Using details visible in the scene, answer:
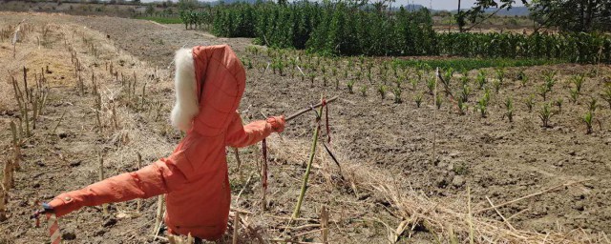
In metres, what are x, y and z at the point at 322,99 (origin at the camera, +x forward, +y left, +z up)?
(3.07, -0.11, 0.15)

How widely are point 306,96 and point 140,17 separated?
38642 mm

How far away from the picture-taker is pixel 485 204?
3.51 metres

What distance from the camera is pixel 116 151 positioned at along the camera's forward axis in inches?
173

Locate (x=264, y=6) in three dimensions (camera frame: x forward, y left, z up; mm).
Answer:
(22703, 1966, 5620)

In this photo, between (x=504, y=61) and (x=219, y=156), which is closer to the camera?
(x=219, y=156)

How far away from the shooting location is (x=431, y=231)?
2.90 metres

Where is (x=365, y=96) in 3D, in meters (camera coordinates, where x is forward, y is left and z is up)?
(7.59, -0.97, 0.41)

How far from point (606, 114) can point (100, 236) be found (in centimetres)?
626

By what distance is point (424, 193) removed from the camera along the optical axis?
3.74 metres

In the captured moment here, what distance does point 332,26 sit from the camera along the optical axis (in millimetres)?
14508

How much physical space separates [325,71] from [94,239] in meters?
7.35

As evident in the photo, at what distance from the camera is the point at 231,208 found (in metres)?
3.13

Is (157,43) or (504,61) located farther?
(157,43)

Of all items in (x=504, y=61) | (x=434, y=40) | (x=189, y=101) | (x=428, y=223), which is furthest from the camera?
(x=434, y=40)

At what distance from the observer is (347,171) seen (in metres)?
3.70

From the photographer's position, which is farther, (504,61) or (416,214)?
(504,61)

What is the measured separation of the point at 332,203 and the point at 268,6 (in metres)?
19.4

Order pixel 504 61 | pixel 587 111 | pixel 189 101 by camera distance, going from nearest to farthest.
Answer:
pixel 189 101
pixel 587 111
pixel 504 61

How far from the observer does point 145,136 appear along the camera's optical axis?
4645 millimetres

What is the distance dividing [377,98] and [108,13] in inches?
1826

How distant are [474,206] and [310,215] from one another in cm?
121

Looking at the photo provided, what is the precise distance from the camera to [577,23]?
16.6m
